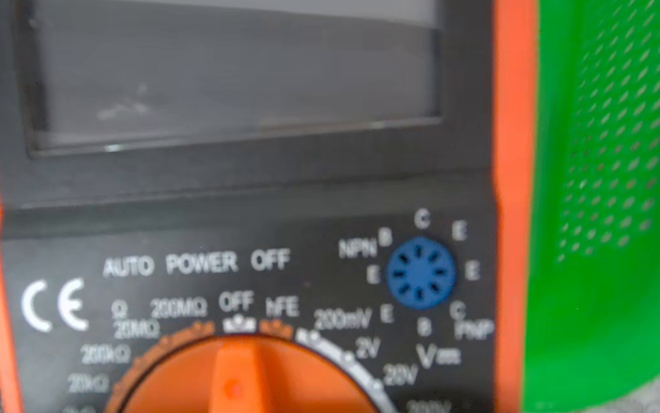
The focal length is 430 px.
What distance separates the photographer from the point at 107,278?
0.205 ft

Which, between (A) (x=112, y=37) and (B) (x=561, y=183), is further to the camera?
(B) (x=561, y=183)

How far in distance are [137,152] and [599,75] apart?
246mm

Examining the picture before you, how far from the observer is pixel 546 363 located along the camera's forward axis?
0.510 ft

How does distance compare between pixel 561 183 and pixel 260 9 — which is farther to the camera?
pixel 561 183

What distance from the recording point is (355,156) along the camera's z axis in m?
0.067

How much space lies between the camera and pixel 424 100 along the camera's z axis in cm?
6.8

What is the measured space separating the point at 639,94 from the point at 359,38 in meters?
0.182

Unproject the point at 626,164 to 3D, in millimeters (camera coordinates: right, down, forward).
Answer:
(122, -15, 199)

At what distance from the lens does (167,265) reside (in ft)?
0.207

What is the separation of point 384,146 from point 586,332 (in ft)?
0.436

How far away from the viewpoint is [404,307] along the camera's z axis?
2.45 inches

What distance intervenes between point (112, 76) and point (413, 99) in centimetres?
4.7

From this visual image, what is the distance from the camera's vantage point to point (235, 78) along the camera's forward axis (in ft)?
0.223

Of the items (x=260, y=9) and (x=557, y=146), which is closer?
(x=260, y=9)

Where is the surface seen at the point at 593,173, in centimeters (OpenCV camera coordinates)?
(12.4, -1.4, 22.5)

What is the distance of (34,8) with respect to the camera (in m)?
0.066

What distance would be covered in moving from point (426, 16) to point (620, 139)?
0.583 ft

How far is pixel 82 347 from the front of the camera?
6.1 centimetres

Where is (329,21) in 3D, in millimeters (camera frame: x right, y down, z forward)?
(-1, -26, 69)

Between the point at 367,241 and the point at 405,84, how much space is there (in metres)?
0.023
